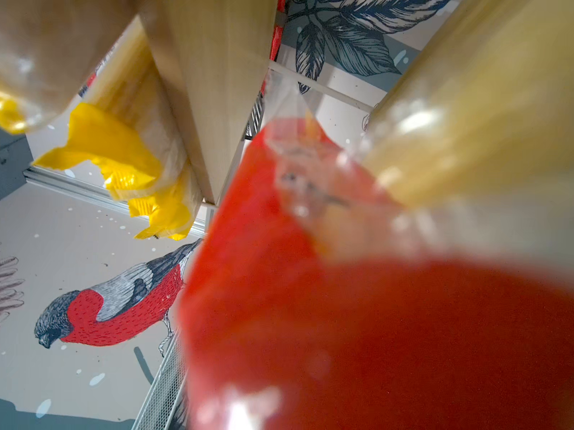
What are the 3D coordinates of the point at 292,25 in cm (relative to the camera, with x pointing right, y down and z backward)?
(1.2, -34.9, -47.0)

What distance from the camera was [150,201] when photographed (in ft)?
0.532

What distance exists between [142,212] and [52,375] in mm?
583

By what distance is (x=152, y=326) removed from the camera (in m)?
0.616

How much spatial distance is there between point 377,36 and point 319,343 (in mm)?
547

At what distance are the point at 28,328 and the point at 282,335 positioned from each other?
2.401 ft

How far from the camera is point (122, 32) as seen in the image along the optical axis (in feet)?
0.282

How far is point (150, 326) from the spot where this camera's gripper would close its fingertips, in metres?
0.651

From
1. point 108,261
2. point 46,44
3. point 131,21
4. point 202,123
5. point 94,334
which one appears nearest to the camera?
point 46,44

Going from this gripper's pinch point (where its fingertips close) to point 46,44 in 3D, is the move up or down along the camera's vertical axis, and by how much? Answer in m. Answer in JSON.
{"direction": "up", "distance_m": 0.091}

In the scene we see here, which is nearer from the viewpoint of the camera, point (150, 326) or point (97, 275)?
point (150, 326)

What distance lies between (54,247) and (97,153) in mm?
774

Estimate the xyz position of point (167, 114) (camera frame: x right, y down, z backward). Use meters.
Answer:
(-0.063, -0.050, -0.133)

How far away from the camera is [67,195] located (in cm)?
77.2

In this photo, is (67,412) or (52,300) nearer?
(67,412)

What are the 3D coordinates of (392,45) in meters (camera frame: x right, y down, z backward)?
(0.209, -0.314, -0.458)

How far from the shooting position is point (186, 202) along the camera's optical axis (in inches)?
7.69

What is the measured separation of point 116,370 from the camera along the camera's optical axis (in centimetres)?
54.4

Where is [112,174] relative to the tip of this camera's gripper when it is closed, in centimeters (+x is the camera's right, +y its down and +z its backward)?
(-9.3, -6.8, -3.3)

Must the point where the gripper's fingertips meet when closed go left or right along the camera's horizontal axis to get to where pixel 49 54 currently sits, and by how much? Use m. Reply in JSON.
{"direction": "left", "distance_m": 0.070}

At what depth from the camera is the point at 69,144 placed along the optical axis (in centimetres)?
10.1

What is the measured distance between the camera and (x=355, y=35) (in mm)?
460

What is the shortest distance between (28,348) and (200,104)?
2.251 ft

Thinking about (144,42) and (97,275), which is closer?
(144,42)

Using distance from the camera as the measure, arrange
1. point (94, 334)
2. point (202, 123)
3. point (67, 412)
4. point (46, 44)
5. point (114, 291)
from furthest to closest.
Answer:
1. point (114, 291)
2. point (94, 334)
3. point (67, 412)
4. point (202, 123)
5. point (46, 44)

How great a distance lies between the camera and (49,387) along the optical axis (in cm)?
50.3

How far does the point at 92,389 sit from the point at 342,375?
2.167 ft
